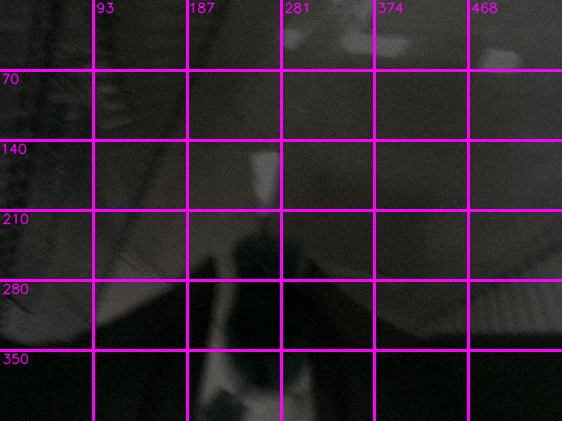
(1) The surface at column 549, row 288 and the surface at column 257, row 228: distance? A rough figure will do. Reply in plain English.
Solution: The distance of the surface at column 549, row 288 from the surface at column 257, row 228 is about 5 inches.
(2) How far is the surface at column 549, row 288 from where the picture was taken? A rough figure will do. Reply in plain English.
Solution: Measured from the camera, the surface at column 549, row 288 is 6 inches away.
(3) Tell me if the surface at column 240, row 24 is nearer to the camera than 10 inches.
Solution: yes
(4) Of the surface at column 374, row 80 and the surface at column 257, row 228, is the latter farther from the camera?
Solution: yes
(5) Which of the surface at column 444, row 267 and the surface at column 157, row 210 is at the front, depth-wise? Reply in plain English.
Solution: Of the surface at column 444, row 267 and the surface at column 157, row 210, the lower depth value goes to the surface at column 444, row 267.
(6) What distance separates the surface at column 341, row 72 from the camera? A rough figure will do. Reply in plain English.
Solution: The surface at column 341, row 72 sits 6 inches from the camera.
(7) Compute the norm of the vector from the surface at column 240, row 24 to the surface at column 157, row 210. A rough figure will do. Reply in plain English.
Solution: The straight-line distance between the surface at column 240, row 24 and the surface at column 157, row 210 is 4 inches.
